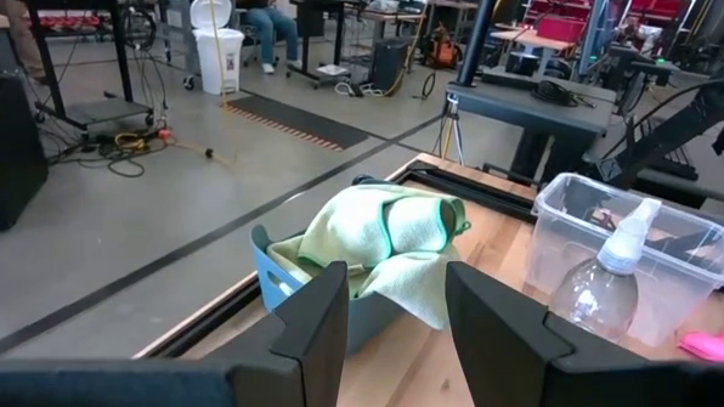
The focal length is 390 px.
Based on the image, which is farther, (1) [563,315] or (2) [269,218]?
(2) [269,218]

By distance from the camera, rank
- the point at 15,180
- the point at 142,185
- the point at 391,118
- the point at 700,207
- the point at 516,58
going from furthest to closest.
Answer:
the point at 391,118
the point at 142,185
the point at 15,180
the point at 516,58
the point at 700,207

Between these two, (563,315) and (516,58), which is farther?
(516,58)

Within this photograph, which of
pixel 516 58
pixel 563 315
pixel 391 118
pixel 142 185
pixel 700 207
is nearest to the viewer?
pixel 563 315

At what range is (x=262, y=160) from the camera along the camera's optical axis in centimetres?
290.5

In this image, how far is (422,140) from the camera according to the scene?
367.0 centimetres

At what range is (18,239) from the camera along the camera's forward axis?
1854 millimetres

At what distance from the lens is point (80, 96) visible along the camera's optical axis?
3272 millimetres

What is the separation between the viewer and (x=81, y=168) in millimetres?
2511

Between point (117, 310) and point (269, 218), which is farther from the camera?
point (269, 218)

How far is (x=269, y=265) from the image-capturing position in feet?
1.50

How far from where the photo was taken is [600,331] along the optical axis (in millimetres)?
394

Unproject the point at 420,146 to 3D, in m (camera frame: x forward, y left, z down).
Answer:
(3.548, -0.529, -0.513)

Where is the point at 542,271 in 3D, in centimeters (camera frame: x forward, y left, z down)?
(64.0, -29.5, 11.1)

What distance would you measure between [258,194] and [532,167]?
1608 millimetres

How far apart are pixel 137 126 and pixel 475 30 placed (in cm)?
284.7

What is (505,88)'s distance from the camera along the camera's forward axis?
4.183 feet

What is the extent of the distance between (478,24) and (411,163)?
0.50 meters

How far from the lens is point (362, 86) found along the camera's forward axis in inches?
191.50

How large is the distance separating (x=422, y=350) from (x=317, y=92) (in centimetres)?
438.1

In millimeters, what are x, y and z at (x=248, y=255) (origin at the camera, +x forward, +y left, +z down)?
(1954, 565, 260)

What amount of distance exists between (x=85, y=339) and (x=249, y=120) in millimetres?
2484

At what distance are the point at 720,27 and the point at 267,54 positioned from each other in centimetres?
494.6
